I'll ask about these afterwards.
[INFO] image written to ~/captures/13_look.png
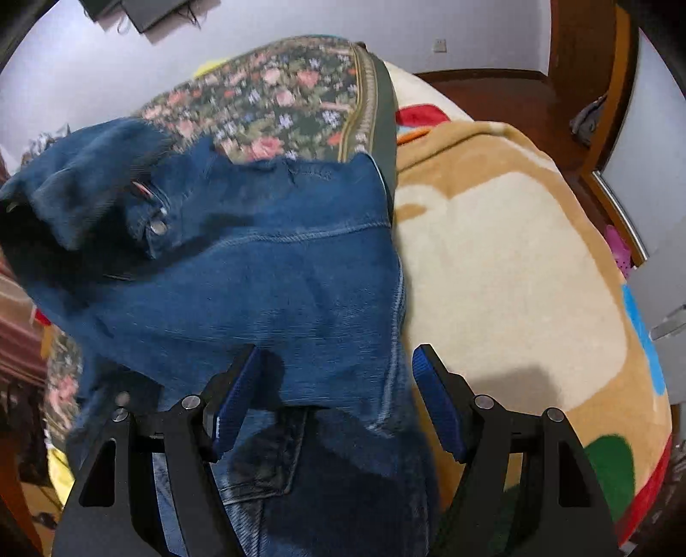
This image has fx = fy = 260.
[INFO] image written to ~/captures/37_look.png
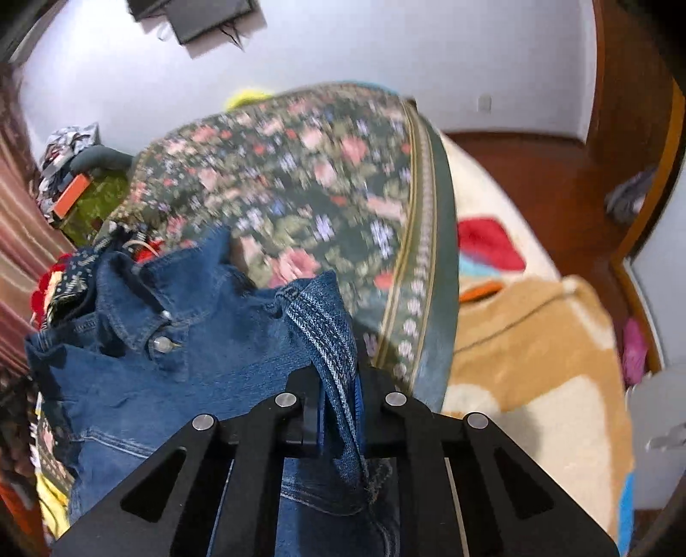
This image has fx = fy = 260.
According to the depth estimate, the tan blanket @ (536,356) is 16 centimeters from the camera.
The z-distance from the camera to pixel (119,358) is 23 centimeters.
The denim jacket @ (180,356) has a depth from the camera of 22 centimeters.
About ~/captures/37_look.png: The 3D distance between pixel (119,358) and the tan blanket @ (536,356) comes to 42 centimeters.
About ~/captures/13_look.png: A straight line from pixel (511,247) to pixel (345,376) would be 15 centimeters long.
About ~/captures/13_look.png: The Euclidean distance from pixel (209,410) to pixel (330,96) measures 48 centimeters.
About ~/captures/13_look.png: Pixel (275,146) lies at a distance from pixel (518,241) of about 28 centimeters.
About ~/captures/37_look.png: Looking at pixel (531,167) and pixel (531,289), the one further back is pixel (531,167).
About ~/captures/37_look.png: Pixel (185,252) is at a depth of 24 centimeters.
